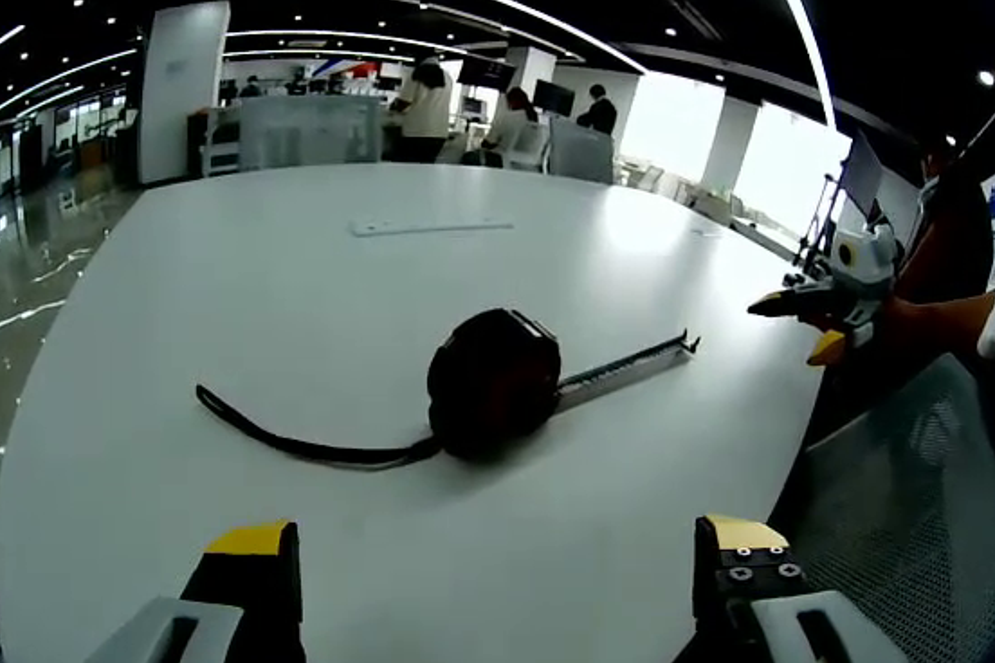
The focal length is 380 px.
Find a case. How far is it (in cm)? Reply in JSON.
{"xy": [496, 381], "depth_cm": 21.2}
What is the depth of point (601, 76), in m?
5.58
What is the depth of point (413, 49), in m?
5.18
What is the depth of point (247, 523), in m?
0.15
